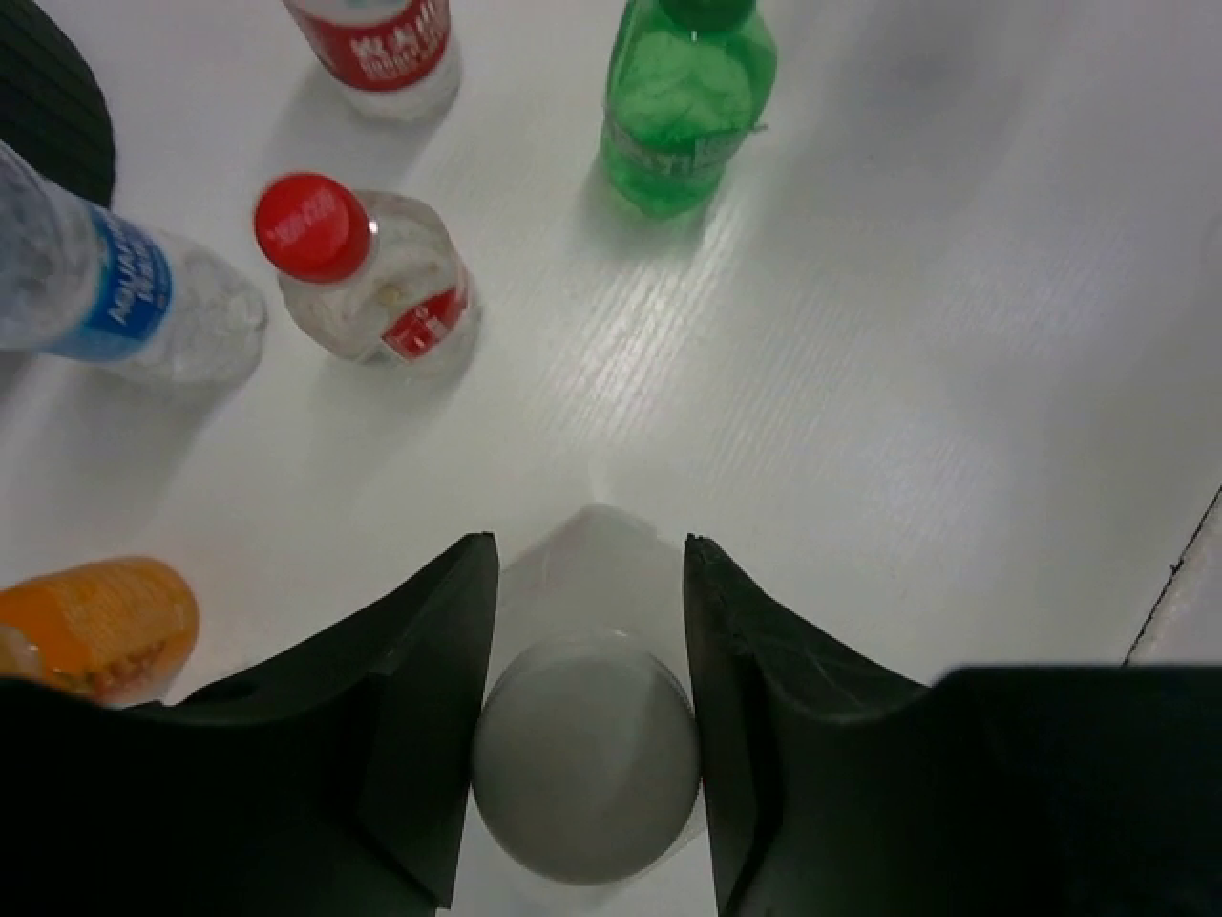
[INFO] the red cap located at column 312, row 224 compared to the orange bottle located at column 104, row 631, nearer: the red cap
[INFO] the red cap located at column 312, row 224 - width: 1.2 in
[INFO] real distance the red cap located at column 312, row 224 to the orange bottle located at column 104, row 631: 8.0 in
